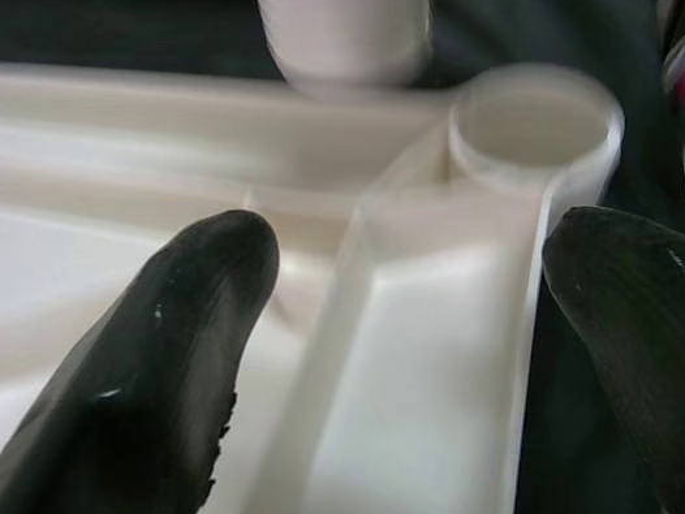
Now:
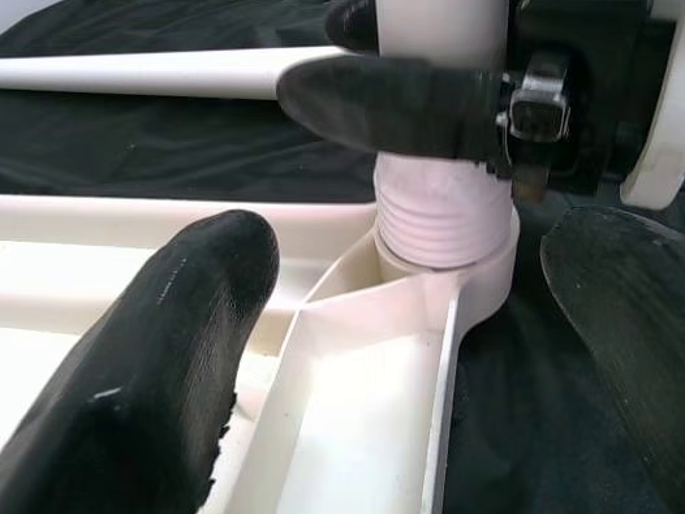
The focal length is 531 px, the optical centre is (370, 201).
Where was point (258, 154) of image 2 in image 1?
[230, 45]
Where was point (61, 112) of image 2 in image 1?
[29, 5]
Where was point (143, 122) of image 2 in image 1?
[114, 15]
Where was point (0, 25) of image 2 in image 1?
out of view
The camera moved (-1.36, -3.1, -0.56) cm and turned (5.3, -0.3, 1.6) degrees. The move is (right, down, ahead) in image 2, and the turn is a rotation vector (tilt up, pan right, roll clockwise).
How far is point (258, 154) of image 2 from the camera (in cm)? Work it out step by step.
In image 1: (230, 45)
Lens distortion: small
Without the rotation = (230, 45) rotated by (-5.3, 0.3, -1.6) degrees = (232, 101)
Parallax in y = 101 - 154 = -53 px
Pixels from centre = 101 - 201 = -100 px
Depth = (focal length · move down - pixels from centre · move ahead) / parallax = (531 · (-3.1) - (-100) · (-0.56)) / (-53) = (-1646.1 - 56) / (-53) = -1702.1 / (-53) = 32.1 cm
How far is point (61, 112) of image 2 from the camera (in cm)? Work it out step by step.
In image 1: (29, 5)
Lens distortion: small
Without the rotation = (29, 5) rotated by (-5.3, 0.3, -1.6) degrees = (38, 69)
Parallax in y = 69 - 112 = -43 px
Pixels from centre = 69 - 201 = -132 px
Depth = (focal length · move down - pixels from centre · move ahead) / parallax = (531 · (-3.1) - (-132) · (-0.56)) / (-43) = (-1646.1 - 73.92) / (-43) = -1720.02 / (-43) = 40.0 cm
